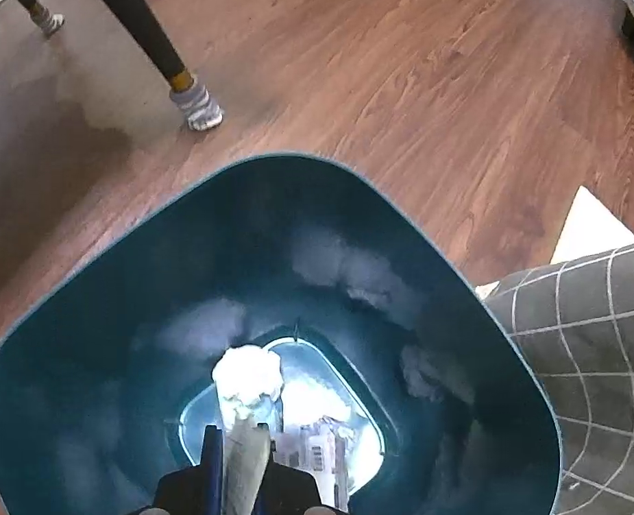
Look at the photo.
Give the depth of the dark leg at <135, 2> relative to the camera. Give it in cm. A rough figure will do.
It's about 36 cm away.
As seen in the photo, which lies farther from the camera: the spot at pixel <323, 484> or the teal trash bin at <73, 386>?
The spot at pixel <323, 484> is deeper.
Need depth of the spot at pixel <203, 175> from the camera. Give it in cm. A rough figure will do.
Maybe 53 cm.
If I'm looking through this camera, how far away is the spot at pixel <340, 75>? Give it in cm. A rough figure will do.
61 cm or so.
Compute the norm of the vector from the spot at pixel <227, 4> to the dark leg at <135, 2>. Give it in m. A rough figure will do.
My estimate is 0.40 m.
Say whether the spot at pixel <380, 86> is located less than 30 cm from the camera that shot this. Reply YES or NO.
NO
